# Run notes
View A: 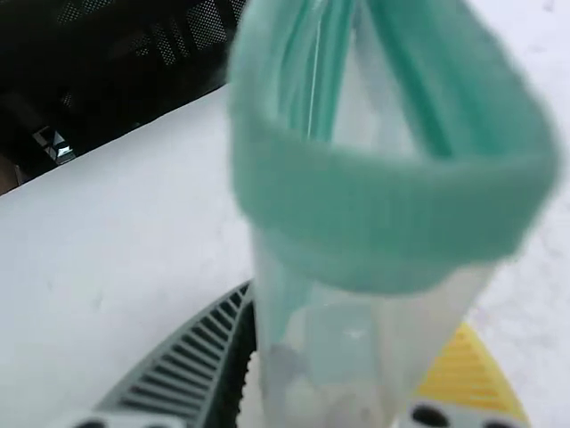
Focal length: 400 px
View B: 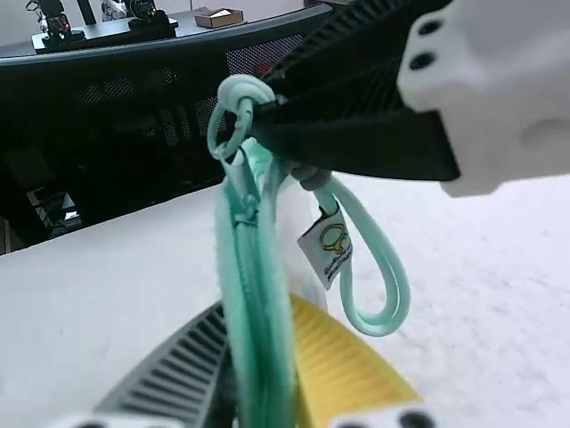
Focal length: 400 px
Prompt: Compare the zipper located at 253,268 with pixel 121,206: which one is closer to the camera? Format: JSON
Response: {"result": "zipper located at 253,268"}

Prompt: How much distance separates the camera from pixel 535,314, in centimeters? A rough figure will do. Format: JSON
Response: {"result_cm": 33}

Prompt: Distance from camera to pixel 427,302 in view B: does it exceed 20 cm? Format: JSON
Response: {"result": true}

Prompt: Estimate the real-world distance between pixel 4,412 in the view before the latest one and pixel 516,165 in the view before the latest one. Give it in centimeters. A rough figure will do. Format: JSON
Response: {"result_cm": 37}

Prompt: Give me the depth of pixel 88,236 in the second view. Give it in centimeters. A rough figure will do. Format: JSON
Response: {"result_cm": 48}

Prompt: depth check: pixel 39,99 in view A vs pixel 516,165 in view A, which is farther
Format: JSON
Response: {"result": "pixel 39,99 in view A"}

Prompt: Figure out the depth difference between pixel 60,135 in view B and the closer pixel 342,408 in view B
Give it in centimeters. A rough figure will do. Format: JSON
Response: {"result_cm": 46}

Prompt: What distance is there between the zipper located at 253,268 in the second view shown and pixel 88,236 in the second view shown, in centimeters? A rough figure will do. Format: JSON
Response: {"result_cm": 43}

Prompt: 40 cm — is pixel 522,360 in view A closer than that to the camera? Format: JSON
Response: {"result": true}

